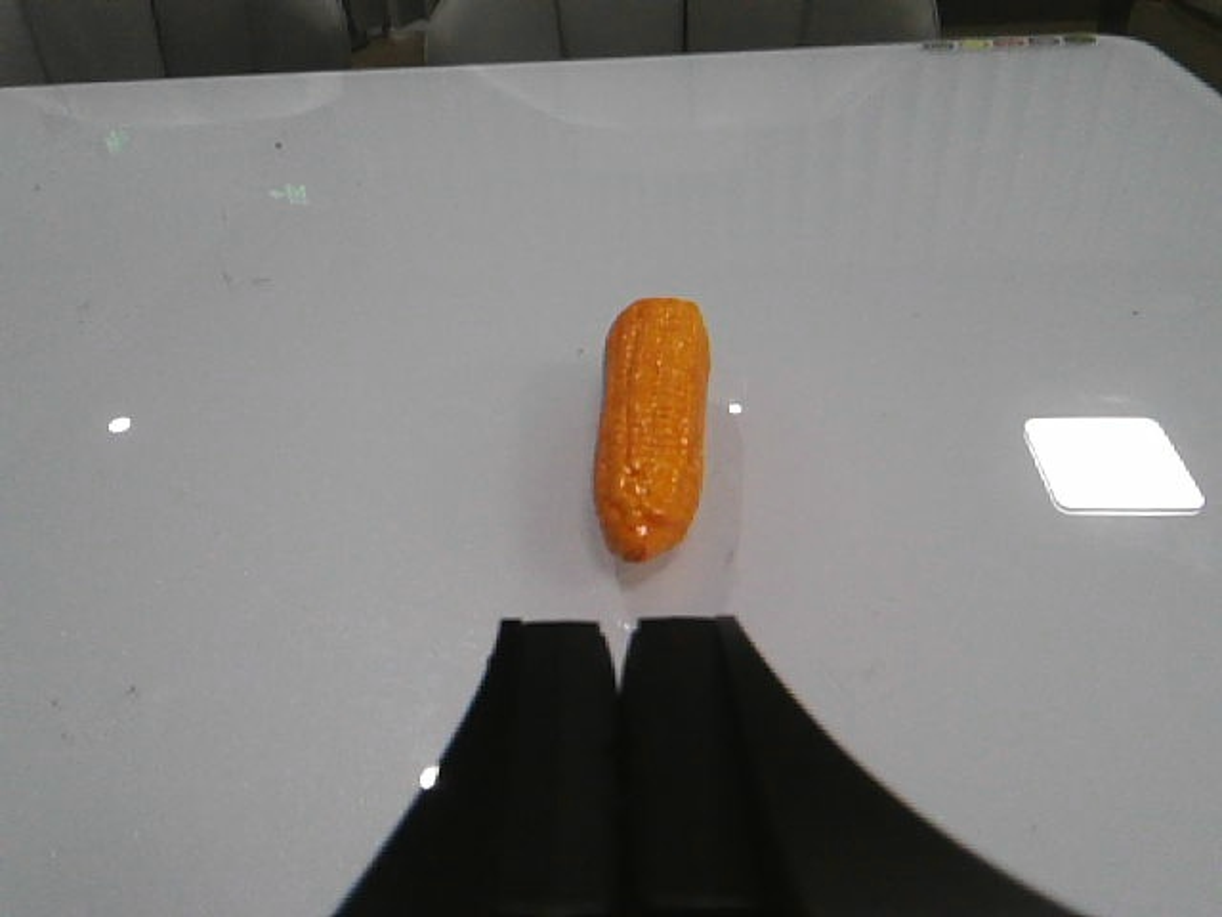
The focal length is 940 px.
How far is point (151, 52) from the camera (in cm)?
109.3
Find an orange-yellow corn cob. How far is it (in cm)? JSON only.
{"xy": [655, 363], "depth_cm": 35.5}
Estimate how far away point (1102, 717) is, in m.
0.277
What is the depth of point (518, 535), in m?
0.349
